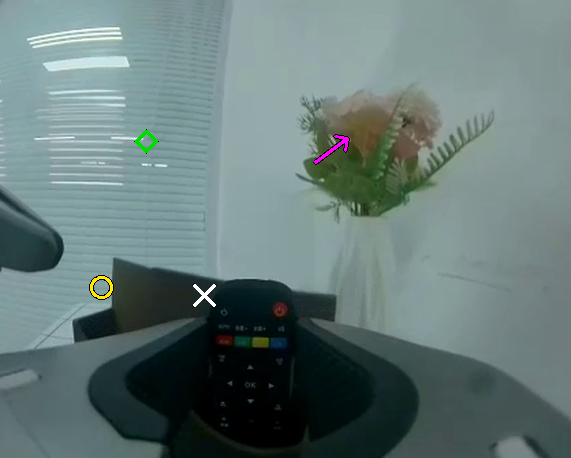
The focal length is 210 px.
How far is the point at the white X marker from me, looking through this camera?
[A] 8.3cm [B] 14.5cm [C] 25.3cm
[B] 14.5cm
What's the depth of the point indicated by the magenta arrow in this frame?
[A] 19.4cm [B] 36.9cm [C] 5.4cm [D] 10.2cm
[A] 19.4cm
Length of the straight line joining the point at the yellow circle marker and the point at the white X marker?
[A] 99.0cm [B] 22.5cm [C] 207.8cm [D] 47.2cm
[D] 47.2cm
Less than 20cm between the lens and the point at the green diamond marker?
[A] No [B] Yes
[A] No
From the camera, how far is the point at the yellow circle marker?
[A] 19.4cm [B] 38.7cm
[B] 38.7cm
